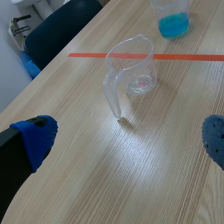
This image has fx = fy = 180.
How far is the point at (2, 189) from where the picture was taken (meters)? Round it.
0.07
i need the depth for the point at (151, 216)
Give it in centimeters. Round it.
24
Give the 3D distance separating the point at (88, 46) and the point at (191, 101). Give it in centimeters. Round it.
42
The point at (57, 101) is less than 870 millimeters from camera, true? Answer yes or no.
Yes
